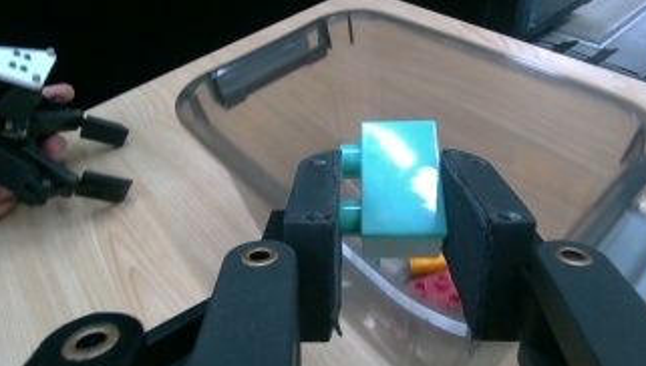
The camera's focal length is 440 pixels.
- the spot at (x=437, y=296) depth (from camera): 10.6 in
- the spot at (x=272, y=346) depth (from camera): 2.1 in
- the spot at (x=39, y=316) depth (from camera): 13.1 in
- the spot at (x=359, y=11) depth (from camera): 12.6 in
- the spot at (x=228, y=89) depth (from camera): 11.6 in
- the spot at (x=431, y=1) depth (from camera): 60.8 in
